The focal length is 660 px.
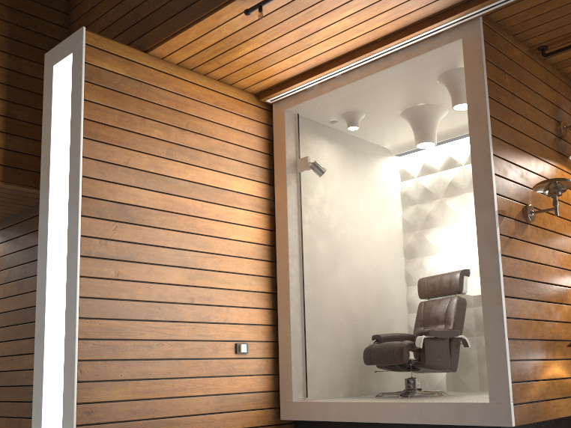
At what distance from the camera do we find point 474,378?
5899 mm

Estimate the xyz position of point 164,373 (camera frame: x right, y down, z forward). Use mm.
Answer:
(-846, 1120, 4628)

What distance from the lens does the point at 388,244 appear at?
21.3 feet

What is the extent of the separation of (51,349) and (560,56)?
434cm

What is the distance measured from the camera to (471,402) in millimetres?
4096

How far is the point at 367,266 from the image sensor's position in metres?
6.20

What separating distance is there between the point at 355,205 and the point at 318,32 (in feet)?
6.31

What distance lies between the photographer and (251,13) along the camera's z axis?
4.54m

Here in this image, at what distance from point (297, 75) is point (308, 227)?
1261 millimetres

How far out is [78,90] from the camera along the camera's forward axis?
4650 millimetres

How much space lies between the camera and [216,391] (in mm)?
4914

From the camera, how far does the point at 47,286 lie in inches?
181

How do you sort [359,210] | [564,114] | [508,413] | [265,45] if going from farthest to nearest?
1. [359,210]
2. [564,114]
3. [265,45]
4. [508,413]

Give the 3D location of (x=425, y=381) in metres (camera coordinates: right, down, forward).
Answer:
(1.35, 1.62, 6.27)

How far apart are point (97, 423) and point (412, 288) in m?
3.44

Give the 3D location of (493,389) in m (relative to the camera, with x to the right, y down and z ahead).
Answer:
(1.29, 1.09, 4.00)

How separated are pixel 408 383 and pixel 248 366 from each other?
1.37m

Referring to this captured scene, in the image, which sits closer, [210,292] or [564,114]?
[210,292]

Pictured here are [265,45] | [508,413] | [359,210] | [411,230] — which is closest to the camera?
[508,413]

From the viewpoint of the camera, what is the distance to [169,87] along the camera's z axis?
16.9ft

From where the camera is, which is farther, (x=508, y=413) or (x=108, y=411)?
(x=108, y=411)

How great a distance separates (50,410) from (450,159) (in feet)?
13.8

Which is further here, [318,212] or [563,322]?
[318,212]
